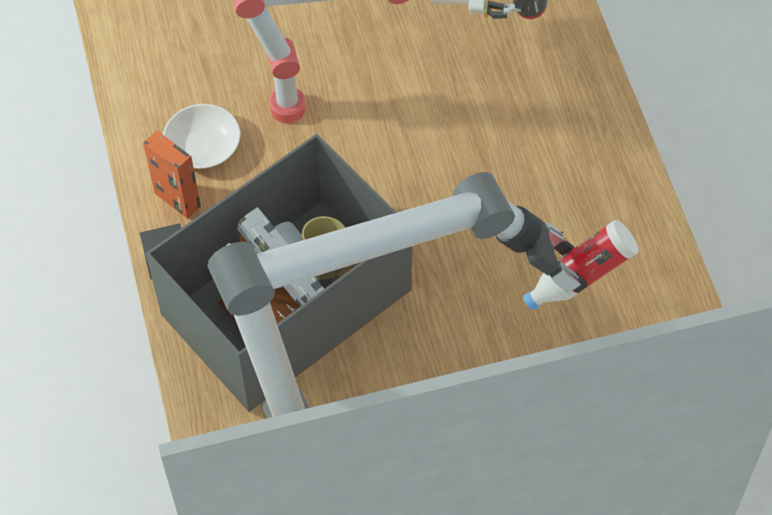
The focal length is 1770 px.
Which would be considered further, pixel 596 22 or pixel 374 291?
pixel 596 22

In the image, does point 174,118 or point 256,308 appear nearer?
point 256,308

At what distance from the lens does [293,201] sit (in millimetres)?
3275

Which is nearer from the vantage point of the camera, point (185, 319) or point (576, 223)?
point (185, 319)

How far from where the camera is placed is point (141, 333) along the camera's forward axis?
3958 millimetres

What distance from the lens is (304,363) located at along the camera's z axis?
3.15 meters

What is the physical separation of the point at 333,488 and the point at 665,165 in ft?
5.29

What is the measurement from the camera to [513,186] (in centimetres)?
336.7

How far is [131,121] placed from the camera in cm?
345.2

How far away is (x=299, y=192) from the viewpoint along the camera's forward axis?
3266 mm

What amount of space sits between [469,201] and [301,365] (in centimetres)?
58.2

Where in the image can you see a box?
(172,174)

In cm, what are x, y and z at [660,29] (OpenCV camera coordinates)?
(67.6, -56.2, 437.1)

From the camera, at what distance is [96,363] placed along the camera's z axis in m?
3.92

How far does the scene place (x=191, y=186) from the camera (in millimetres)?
3272

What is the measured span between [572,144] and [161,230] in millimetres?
805

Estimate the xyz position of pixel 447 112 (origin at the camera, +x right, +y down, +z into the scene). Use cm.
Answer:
(12.0, -28.3, 345.5)

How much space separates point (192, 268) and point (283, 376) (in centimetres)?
51.1
